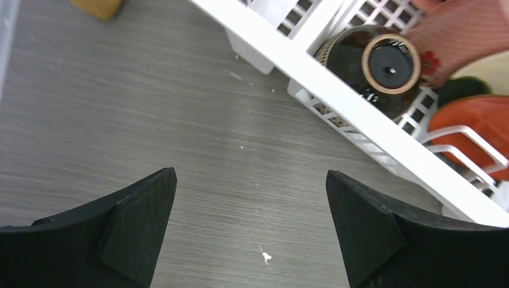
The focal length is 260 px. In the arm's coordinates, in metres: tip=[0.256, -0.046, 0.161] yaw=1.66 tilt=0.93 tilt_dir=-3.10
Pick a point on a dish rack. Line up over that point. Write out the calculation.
Dish rack: pixel (397, 145)
Where the gripper would land: (242, 168)
Gap right in the image ~ 0.086 m
Gap up in the image ~ 0.018 m
Image right, in the arm's axes = (cos(yaw), sin(yaw)) = (cos(1.66), sin(1.66)) = (-0.089, 0.996)
Image up, in the arm's axes = (-sin(yaw), cos(yaw)) = (-0.996, -0.089)
Move = gap right * image right + gap up * image up = 0.086 * (-0.089, 0.996) + 0.018 * (-0.996, -0.089) = (-0.026, 0.084) m
Goal = tip + move = (0.256, -0.046) + (-0.026, 0.084) = (0.230, 0.038) m
Length of the move = sqrt((-0.026)**2 + 0.084**2) = 0.088 m
Already lined up (within 0.02 m)? 0.088 >= 0.02, so no
